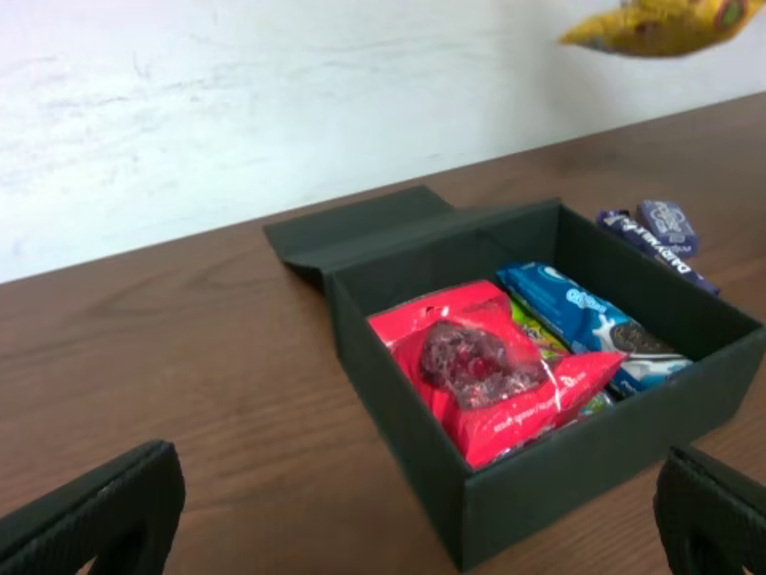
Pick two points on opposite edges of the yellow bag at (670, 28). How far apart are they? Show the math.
True size ≈ 13.3 cm
Edges: (572, 28), (741, 28)
Size in the image = 741 - 572 = 169 px
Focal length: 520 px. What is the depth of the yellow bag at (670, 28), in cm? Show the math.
Depth = focal length × true size / size in the image = 520 × 13.3 / 169 = 40.9 cm
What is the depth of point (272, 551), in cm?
27.1
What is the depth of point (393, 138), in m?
0.641
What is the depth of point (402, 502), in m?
0.293
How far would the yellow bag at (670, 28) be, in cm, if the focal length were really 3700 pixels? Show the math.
Depth = focal length × true size / size in the image = 3700 × 13.3 / 169 = 291.2 cm
